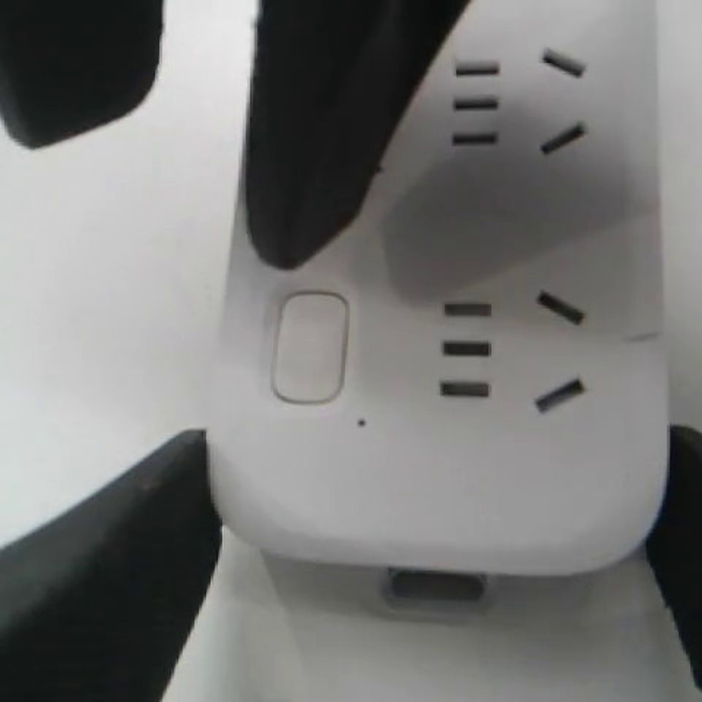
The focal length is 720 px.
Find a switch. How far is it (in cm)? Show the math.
Position in the image: (313, 318)
Endpoints: (306, 402), (316, 293)
Apparent size = √((316 - 306)² + (402 - 293)²) = 109 px
Physical size ≈ 1.8 cm
Depth = focal length × physical size / apparent size = 720 × 1.8 / 109 = 11.9 cm
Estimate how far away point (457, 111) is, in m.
0.126
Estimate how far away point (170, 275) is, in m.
0.152
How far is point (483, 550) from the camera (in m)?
0.104
